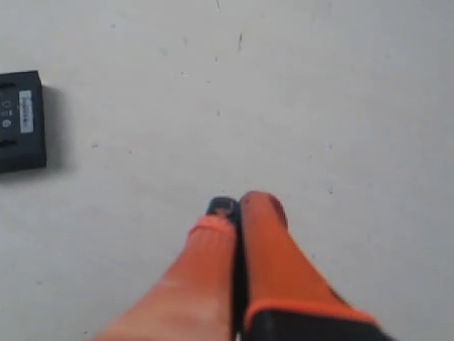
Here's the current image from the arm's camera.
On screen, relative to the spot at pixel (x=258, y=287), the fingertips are higher.
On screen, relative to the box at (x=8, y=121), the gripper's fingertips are lower.
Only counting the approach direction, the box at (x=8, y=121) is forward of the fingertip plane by 277 millimeters.
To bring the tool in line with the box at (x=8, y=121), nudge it left.
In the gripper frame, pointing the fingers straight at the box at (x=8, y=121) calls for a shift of 187 millimeters left and 88 millimeters down.
